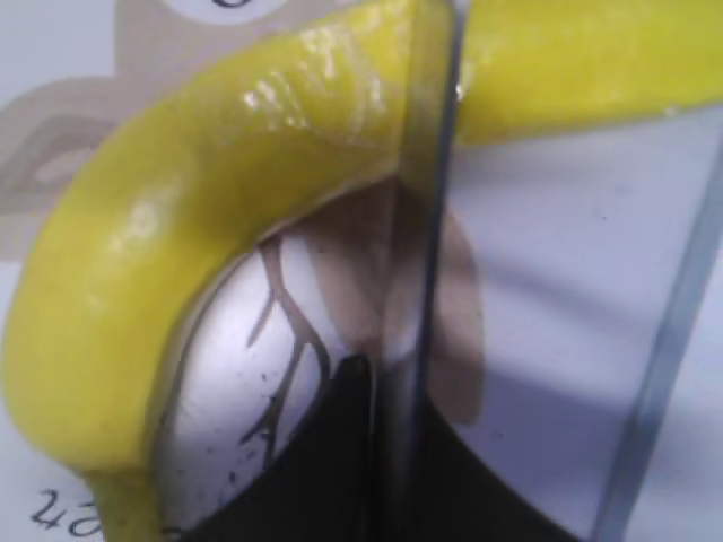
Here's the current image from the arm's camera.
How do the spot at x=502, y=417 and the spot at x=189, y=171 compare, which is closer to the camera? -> The spot at x=189, y=171.
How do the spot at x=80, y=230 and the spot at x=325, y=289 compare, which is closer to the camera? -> The spot at x=80, y=230.
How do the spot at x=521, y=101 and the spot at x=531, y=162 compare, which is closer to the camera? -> The spot at x=521, y=101.
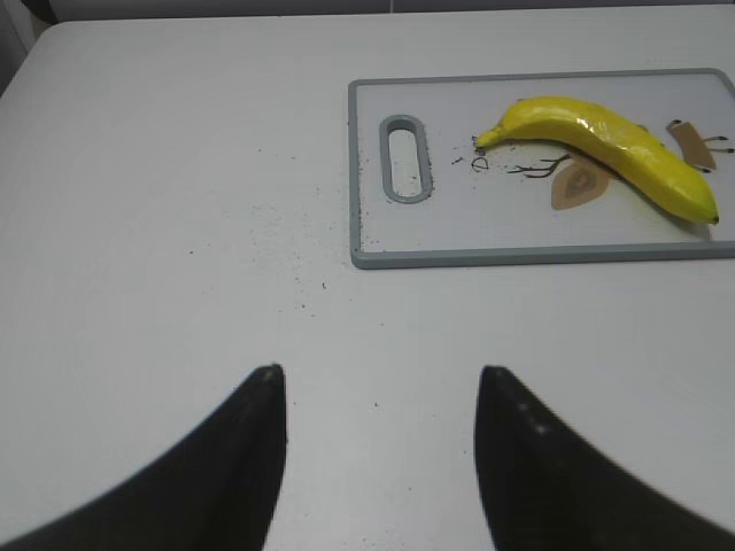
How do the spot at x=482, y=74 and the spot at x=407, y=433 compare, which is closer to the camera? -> The spot at x=407, y=433.
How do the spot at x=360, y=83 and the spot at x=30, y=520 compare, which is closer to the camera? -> The spot at x=30, y=520.
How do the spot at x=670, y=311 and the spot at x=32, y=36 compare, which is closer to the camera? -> The spot at x=670, y=311.
